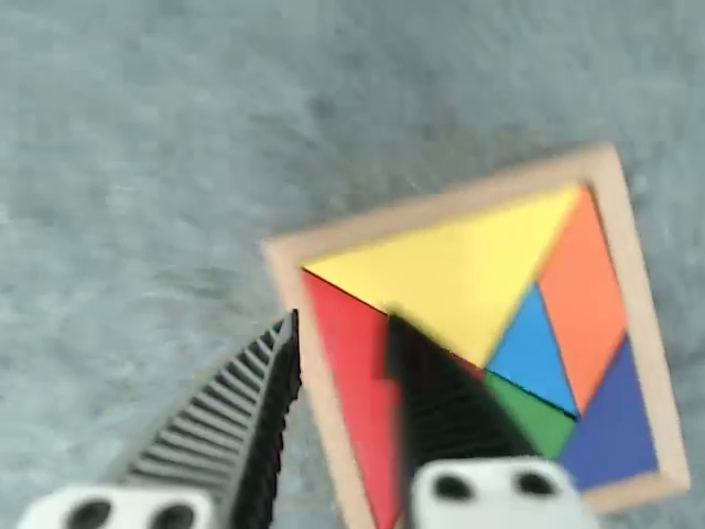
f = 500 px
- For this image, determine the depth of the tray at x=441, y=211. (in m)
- It's about 0.140 m away.
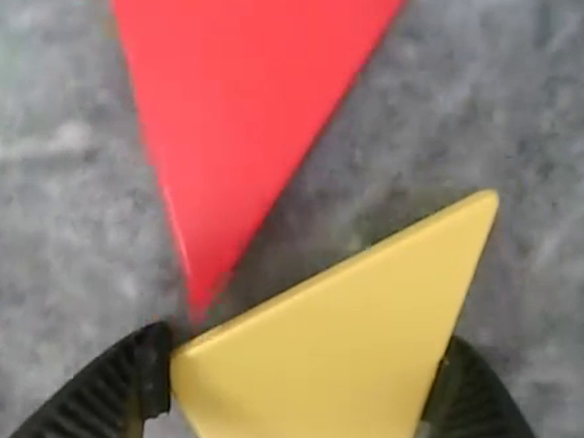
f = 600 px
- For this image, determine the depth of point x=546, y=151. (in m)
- It's about 0.116 m away.
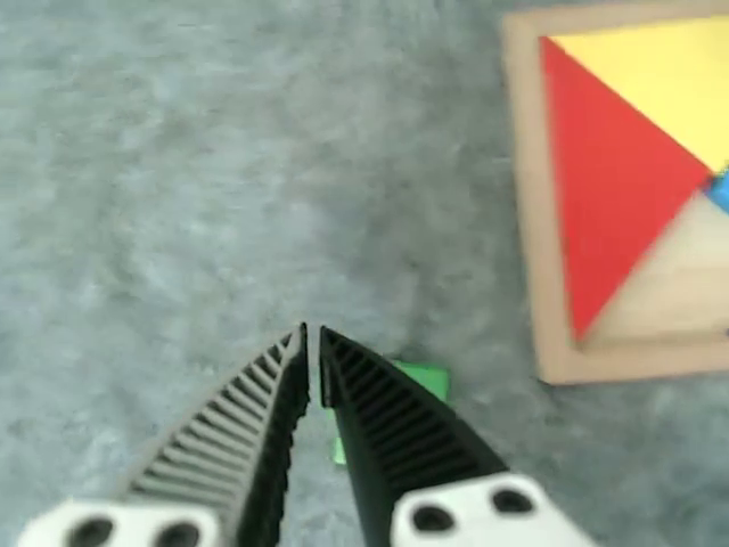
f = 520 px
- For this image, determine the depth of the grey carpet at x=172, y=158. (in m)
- It's about 0.160 m away.
